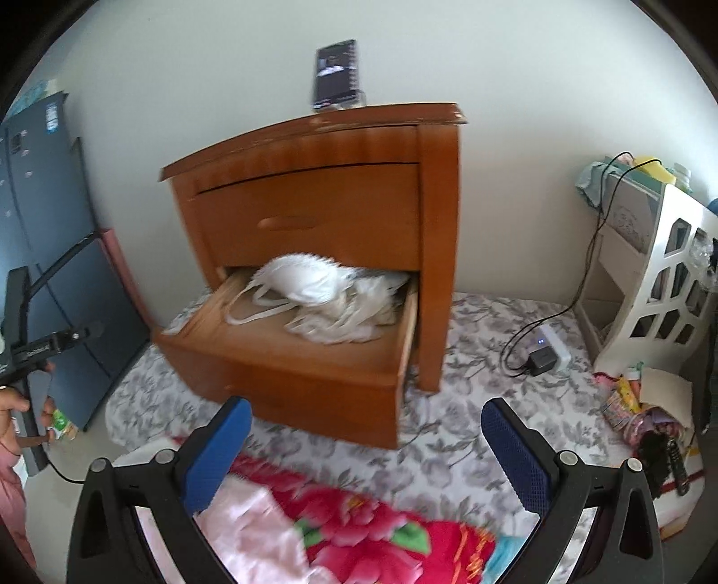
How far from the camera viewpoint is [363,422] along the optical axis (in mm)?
295

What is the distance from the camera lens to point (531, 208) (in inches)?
22.37

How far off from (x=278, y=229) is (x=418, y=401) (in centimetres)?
40.2

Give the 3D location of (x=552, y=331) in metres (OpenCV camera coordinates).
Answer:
(0.442, 0.035, 0.540)

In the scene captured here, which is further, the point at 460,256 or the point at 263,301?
the point at 460,256

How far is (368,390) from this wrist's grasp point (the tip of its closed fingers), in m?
0.124

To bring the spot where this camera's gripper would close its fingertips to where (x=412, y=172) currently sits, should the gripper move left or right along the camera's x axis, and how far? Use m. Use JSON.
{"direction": "right", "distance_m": 0.055}

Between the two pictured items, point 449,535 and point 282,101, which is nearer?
point 449,535

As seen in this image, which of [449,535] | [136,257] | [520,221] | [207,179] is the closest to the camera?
[449,535]

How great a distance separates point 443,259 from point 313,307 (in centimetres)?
20.8

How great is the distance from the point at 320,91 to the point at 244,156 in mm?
162

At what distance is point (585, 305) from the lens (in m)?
0.629

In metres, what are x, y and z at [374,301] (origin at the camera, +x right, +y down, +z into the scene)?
(0.015, -0.022, 0.413)

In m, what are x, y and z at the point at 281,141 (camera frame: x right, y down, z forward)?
(-0.107, -0.226, 0.294)

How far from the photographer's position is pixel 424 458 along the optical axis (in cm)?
42.7

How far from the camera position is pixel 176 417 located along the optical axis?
20.59 inches

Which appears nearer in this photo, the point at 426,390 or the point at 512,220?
the point at 426,390

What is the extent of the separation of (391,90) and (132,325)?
1.814 metres

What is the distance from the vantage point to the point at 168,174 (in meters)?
0.335

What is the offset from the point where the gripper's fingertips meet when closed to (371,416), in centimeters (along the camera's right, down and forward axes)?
(0.6, 6.9, 15.0)

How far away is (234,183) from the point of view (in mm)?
355

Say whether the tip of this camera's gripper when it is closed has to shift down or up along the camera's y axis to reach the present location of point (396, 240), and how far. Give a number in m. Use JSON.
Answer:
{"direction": "up", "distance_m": 0.137}

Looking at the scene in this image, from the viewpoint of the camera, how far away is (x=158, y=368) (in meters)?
0.651

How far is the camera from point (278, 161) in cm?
31.6

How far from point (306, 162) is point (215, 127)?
65.4 centimetres

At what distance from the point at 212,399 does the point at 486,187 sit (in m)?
0.746

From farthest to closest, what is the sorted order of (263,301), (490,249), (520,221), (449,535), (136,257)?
(136,257) → (490,249) → (520,221) → (263,301) → (449,535)
